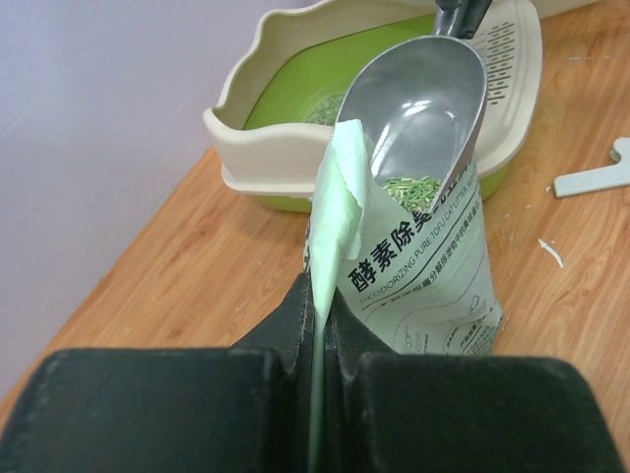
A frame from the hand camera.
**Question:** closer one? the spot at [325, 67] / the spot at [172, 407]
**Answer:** In this photo, of the spot at [325, 67] and the spot at [172, 407], the one closer to the camera is the spot at [172, 407].

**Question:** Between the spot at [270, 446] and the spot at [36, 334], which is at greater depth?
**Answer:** From the camera's viewpoint, the farther of the spot at [270, 446] and the spot at [36, 334] is the spot at [36, 334].

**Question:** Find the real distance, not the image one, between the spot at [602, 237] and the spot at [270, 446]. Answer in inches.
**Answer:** Measured in 3D, the distance from the spot at [602, 237] to the spot at [270, 446] is 15.1 inches.

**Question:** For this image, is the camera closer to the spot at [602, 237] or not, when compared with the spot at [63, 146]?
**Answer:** Yep.

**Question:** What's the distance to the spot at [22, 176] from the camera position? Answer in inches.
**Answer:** The spot at [22, 176] appears at a camera distance of 20.9 inches.

